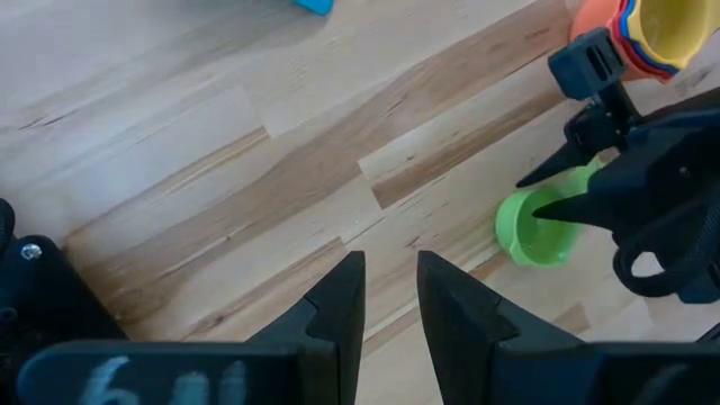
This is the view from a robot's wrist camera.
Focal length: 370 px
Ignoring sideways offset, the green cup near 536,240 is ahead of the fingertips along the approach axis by 7.1 inches.
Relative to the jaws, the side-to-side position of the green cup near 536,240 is 5.3 inches to the right.
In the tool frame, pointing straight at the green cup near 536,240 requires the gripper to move down.
